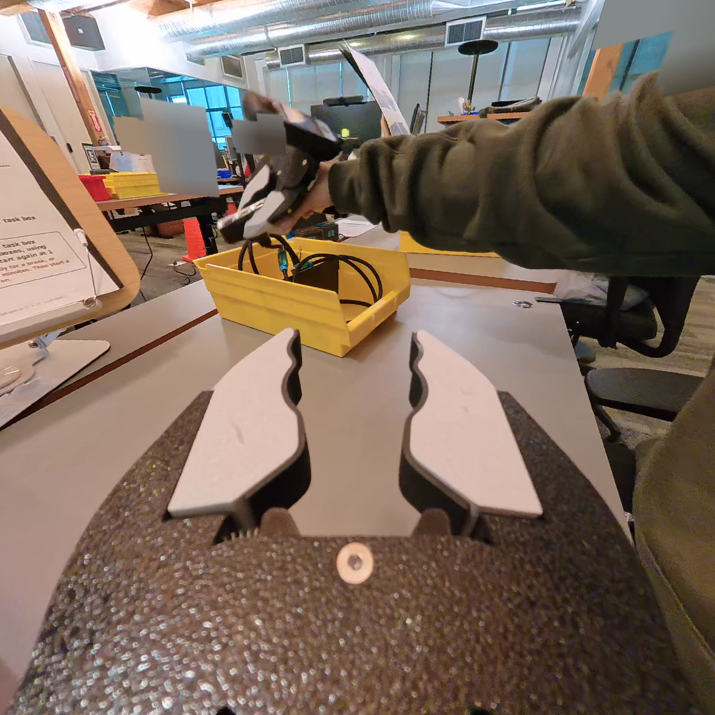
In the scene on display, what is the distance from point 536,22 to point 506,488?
750.0 centimetres

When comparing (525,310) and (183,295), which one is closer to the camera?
(525,310)

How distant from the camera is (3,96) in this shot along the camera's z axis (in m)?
4.82

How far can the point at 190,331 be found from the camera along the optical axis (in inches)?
19.64

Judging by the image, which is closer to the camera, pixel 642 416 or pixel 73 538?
pixel 73 538

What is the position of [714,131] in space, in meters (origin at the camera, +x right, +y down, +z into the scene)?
(0.271, -0.172, 0.228)

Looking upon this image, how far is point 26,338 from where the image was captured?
31.2cm

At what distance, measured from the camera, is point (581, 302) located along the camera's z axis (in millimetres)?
962

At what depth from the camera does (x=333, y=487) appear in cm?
26.0

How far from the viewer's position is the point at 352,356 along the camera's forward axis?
16.97 inches

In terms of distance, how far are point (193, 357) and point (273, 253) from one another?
28.3cm

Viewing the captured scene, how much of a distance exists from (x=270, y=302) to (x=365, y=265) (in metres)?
0.20

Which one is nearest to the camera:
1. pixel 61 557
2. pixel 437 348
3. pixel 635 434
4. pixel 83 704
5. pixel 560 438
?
pixel 83 704

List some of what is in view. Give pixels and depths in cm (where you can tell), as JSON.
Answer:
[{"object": "grey table", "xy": [483, 348], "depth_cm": 44.2}, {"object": "wooden document stand", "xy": [58, 247], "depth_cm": 33.6}, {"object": "coiled cables", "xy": [359, 270]}, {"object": "bin", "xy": [286, 305], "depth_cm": 42.1}]

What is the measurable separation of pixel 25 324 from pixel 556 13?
7475 millimetres

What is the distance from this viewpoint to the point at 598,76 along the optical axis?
2.67 metres

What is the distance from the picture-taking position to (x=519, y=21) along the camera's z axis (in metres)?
4.71

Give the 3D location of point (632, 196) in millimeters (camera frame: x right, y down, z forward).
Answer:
(255, -150, 279)
